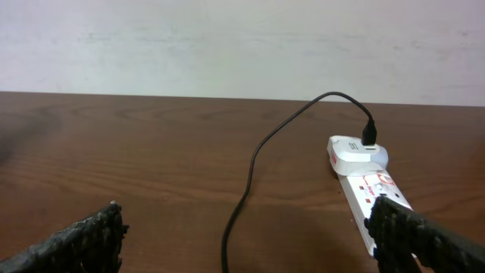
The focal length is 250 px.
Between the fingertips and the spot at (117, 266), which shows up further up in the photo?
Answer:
the fingertips
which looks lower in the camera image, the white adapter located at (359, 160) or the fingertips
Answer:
the fingertips
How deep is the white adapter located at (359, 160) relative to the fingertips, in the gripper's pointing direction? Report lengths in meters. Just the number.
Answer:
0.203
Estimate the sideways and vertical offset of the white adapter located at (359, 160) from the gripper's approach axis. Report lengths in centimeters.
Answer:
15.2 right; 8.9 down
